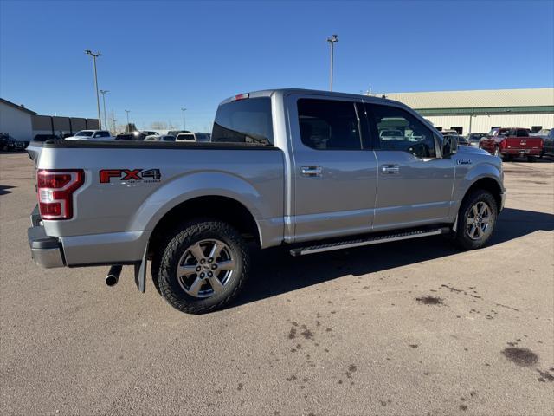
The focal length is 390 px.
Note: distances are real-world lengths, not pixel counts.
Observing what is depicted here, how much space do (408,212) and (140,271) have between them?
123 inches

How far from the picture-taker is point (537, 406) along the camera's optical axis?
2.41m

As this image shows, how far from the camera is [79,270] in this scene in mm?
4688

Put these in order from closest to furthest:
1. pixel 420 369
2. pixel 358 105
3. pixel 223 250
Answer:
pixel 420 369, pixel 223 250, pixel 358 105

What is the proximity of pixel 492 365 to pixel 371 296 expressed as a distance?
1314 mm

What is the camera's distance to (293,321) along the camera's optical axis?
348 cm

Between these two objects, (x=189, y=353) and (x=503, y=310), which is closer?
(x=189, y=353)

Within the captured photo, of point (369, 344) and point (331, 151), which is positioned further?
point (331, 151)

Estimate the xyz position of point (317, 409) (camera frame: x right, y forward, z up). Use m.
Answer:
(0.25, 2.39, -1.23)

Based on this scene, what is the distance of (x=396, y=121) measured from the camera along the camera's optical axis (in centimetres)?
477

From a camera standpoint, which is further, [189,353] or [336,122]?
[336,122]

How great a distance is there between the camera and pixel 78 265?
10.3ft

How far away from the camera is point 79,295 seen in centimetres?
399

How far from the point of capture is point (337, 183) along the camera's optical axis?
160 inches

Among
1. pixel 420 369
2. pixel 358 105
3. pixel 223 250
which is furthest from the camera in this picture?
pixel 358 105

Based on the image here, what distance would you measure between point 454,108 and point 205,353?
5659 cm

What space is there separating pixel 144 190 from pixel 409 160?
9.97 feet

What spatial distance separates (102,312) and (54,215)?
1.17 m

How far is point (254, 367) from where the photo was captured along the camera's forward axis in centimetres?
281

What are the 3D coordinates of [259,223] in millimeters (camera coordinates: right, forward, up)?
(-171, 3756, -146)

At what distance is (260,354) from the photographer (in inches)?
117

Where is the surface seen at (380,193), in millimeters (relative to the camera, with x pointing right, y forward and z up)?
(1175, 4422, 162)

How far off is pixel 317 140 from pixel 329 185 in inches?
18.9
